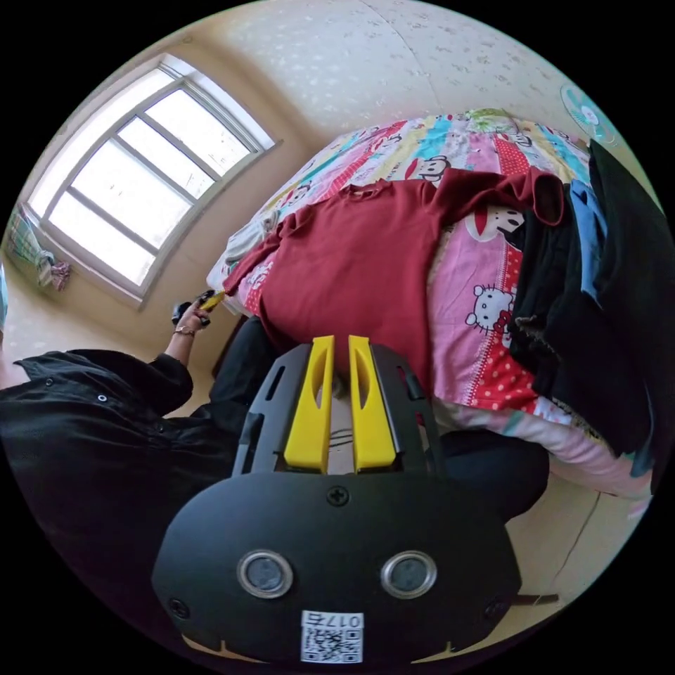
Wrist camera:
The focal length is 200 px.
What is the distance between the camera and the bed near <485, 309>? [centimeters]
~25.8 centimeters.
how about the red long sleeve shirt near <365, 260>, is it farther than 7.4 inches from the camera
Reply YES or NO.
YES.
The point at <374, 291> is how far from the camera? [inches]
~14.7 inches.
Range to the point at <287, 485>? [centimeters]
~4.6 centimeters.
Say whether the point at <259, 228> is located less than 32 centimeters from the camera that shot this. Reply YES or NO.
NO.
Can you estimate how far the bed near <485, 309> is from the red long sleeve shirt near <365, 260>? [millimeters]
~264 millimeters.
